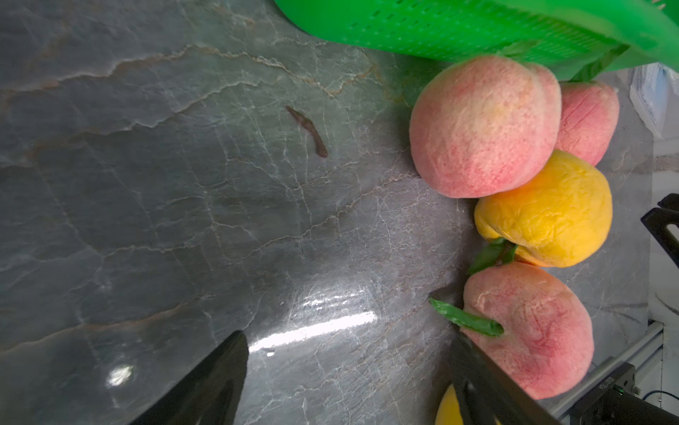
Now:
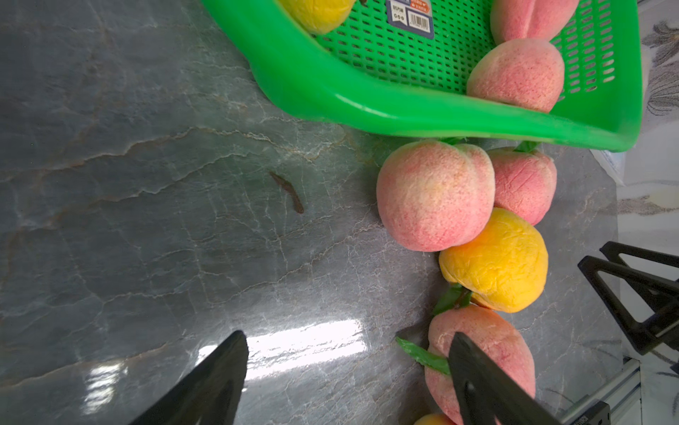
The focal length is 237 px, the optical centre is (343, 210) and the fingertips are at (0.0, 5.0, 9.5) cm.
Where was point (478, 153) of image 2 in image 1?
[544, 70]
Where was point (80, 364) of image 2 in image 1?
[84, 327]
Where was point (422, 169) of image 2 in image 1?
[478, 87]
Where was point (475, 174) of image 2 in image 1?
[542, 93]
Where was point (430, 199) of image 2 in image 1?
[487, 125]
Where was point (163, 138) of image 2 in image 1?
[155, 57]
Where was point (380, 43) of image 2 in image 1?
out of view
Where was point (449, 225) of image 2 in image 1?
[509, 159]
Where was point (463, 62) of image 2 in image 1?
out of view
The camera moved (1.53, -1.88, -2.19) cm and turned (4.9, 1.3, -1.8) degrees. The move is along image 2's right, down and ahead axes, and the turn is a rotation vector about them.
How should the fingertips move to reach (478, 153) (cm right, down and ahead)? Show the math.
In image 1: (544, 70)
Lens distortion: small
With the camera's turn undone = (544, 70) rotated by (-4.9, -1.3, 1.8) degrees = (530, 104)
Shift in x = 530 - 478 = 52 px
Pixels from centre = 530 - 343 = 187 px
Depth = (focal length * move right - pixels from centre * move ahead) / shift = (237 * 1.53 - 187 * (-2.19)) / 52 = (362.61 - (-409.53)) / 52 = 772.14 / 52 = 14.8 cm
Right of the camera ≈ 8.4 cm
Down from the camera ≈ -3.3 cm
From the fingertips = (right, down, depth) - fingertips = (8.4, -3.3, 14.8) - (0.0, 5.0, 9.5) = (8.4, -8.3, 5.3) cm
Between the fingers? no
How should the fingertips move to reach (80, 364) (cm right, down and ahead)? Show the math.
In image 1: (84, 327)
Lens distortion: small
With the camera's turn undone = (84, 327) rotated by (-4.9, -1.3, 1.8) degrees = (55, 348)
Shift in x = 55 - 80 = -25 px
Pixels from centre = 55 - 343 = -288 px
Depth = (focal length * move right - pixels from centre * move ahead) / shift = (237 * 1.53 - (-288) * (-2.19)) / (-25) = (362.61 - 630.72) / (-25) = -268.11 / (-25) = 10.7 cm
Right of the camera ≈ -11.9 cm
Down from the camera ≈ 6.5 cm
From the fingertips = (right, down, depth) - fingertips = (-11.9, 6.5, 10.7) - (0.0, 5.0, 9.5) = (-11.9, 1.5, 1.2) cm
Between the fingers? no
